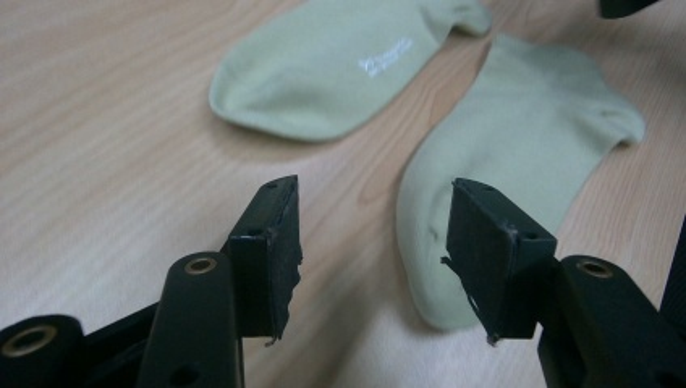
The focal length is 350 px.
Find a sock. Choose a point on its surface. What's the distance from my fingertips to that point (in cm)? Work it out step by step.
Where the fingertips would meet: pixel (373, 217), depth ≈ 11.4 cm
Sock: pixel (539, 120), depth ≈ 18.3 cm
Ahead = object depth - fingertip depth = 18.3 - 11.4 = 6.9 cm
Right of the fingertips ≈ 9.3 cm
Down from the fingertips ≈ -4.6 cm
Straight-line distance = sqrt(ahead^2 + right^2 + down^2) = sqrt(6.9^2 + 9.3^2 + (-4.6)^2) = 12.5 cm
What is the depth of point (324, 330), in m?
0.123
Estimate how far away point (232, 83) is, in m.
0.169
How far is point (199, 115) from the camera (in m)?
0.158
